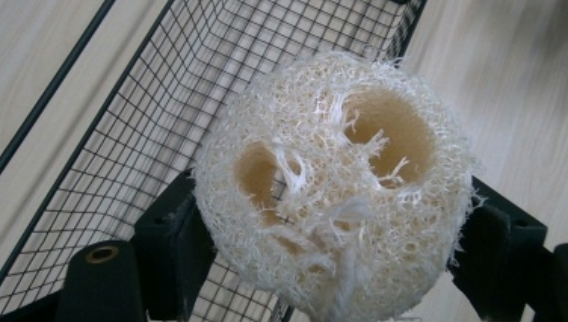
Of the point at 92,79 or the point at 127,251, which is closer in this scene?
the point at 127,251

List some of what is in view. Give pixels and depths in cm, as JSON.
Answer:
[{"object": "cream loofah sponge", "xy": [336, 188], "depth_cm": 5.8}]

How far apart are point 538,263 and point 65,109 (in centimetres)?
31.1

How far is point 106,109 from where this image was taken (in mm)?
196

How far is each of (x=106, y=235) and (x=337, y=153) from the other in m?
0.246

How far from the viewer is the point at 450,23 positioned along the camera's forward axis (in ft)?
0.978

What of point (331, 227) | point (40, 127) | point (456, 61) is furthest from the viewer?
point (456, 61)

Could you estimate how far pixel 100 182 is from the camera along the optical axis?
10.12 inches

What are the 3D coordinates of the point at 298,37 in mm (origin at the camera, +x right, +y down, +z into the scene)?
(13, -109, 289)

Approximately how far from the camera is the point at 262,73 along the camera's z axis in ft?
0.914

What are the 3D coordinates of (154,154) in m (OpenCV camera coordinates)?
(-0.102, -0.005, 0.263)

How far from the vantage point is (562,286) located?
0.056 m

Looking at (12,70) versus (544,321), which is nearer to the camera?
(544,321)

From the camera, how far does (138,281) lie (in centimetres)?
5.9

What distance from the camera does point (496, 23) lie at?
30.0 centimetres

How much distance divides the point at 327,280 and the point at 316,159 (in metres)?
0.021

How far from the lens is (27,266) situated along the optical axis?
0.239 metres

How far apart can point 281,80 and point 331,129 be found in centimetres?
1.4
